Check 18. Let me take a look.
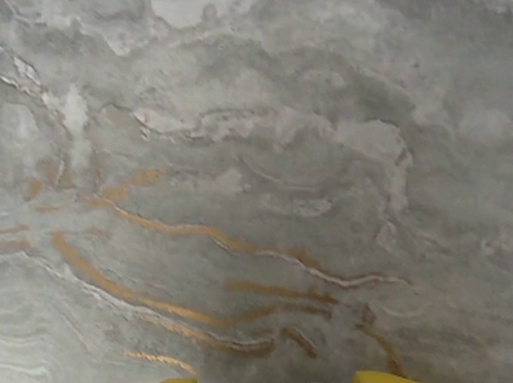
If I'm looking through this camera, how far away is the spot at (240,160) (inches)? 3.8 inches
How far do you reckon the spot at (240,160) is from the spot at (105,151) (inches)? 1.1 inches
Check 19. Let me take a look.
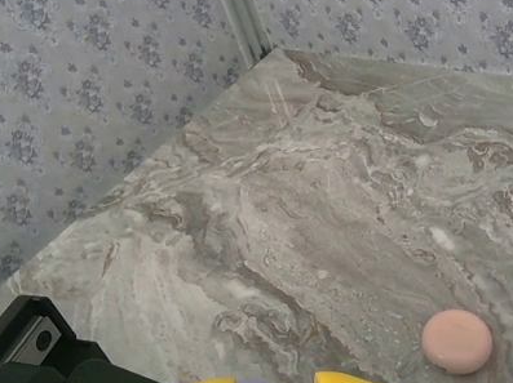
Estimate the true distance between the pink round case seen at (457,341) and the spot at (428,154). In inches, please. 9.4 inches
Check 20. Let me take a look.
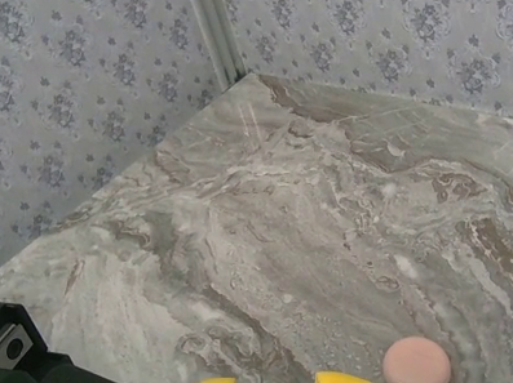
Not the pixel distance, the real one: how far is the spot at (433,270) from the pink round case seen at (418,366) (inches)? 4.4 inches
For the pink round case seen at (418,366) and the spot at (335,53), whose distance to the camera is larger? The spot at (335,53)
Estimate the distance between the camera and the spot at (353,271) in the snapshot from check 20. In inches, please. 18.8 inches
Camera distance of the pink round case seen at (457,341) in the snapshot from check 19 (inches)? 14.2 inches
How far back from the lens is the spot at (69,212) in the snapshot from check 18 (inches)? 4.3 inches
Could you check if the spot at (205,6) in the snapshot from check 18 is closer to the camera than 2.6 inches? No
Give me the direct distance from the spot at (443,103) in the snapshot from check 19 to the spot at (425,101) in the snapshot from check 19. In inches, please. 0.9 inches
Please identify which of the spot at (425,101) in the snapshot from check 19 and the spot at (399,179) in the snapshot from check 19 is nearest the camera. The spot at (399,179) in the snapshot from check 19
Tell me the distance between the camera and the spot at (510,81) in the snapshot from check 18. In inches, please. 3.3 inches
